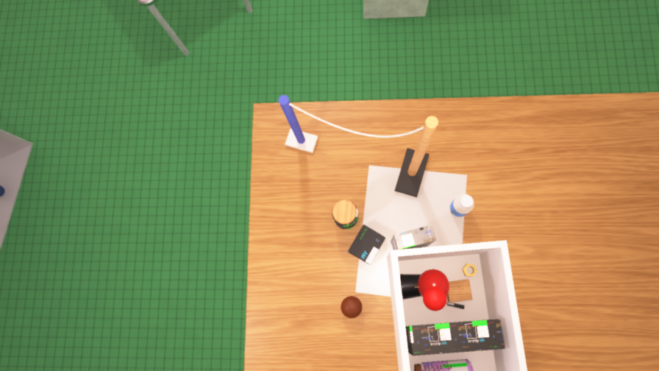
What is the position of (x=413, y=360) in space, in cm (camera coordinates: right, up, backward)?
(21.8, -45.2, -125.8)

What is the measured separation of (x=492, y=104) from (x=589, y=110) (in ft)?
0.87

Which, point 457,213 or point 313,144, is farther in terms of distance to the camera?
point 313,144

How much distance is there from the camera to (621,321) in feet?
4.08

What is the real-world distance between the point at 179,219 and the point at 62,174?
63.1 cm

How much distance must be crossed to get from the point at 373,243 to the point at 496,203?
0.35 metres

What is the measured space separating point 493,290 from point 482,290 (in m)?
0.09

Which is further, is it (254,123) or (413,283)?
(254,123)

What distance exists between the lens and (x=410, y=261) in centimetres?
131.0

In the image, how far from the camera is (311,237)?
1346mm

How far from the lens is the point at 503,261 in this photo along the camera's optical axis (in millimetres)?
1082

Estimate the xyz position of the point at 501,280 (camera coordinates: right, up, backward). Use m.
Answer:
(0.394, -0.218, -1.114)

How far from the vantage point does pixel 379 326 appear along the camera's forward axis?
4.214ft

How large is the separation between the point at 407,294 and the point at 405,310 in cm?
7.0

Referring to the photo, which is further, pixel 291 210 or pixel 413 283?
pixel 291 210

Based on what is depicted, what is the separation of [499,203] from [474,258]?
0.542 ft

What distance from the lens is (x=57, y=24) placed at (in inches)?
98.17

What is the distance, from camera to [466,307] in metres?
1.27

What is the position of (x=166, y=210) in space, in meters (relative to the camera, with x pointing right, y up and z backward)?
(-0.753, -0.117, -2.246)

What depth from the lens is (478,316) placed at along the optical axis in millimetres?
1268

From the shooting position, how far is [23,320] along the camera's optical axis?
2190mm
